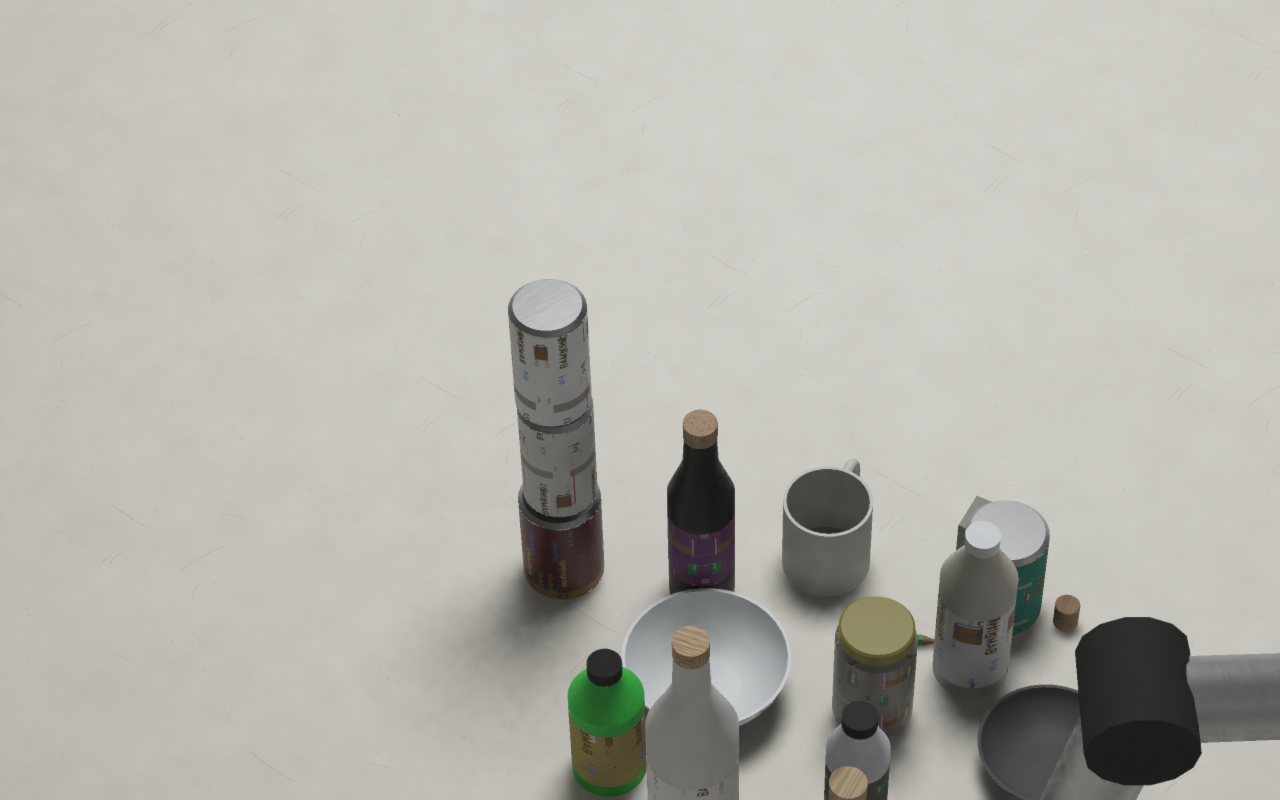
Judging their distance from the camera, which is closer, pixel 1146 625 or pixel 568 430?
pixel 1146 625

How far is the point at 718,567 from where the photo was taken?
2.810 metres

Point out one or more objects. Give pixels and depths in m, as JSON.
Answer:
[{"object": "bottle", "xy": [607, 726], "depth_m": 2.649}, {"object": "bowl", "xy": [735, 647], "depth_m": 2.817}]

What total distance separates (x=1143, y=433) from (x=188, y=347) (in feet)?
3.033

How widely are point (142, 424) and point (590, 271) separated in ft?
1.532

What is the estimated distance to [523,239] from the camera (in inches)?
124.54

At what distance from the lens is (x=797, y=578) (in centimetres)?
286.1

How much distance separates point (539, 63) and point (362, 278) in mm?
349

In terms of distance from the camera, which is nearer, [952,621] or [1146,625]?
[1146,625]

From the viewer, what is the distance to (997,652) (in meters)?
2.745

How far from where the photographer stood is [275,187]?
3219mm

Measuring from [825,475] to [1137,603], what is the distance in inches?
11.98

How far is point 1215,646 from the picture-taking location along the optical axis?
281.9cm

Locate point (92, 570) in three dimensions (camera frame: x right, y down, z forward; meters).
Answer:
(-0.503, 0.157, 2.902)

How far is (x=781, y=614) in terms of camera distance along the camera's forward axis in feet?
9.358

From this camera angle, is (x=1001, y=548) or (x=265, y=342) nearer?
(x=1001, y=548)

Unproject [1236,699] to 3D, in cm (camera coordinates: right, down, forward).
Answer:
(42.3, 21.2, 223.9)

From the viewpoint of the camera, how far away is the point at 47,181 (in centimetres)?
323.1
